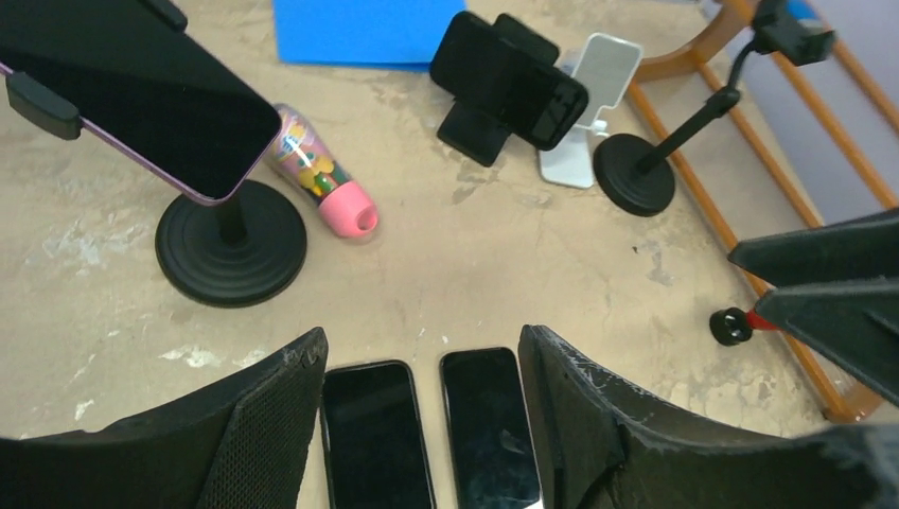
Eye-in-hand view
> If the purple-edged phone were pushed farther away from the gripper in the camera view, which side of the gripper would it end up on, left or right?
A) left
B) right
A
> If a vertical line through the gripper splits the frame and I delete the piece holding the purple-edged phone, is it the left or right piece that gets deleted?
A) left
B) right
A
